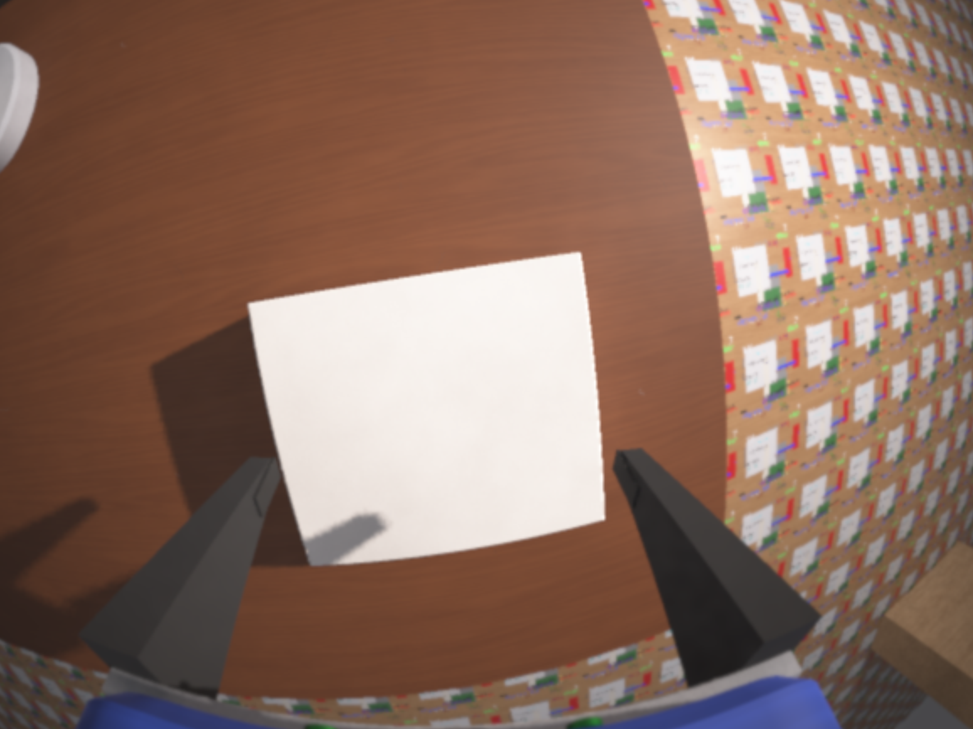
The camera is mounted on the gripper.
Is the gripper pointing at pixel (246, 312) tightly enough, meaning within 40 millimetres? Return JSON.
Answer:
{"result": false}
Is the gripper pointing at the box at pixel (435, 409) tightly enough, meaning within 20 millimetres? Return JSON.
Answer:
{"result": true}
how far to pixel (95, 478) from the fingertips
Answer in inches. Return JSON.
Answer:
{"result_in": 8.6}
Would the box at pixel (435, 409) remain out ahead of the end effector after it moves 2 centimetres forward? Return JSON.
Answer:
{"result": true}
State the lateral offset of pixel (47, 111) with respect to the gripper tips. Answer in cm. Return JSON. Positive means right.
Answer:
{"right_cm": -23.2}
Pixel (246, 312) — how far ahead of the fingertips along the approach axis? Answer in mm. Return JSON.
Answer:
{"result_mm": 85}
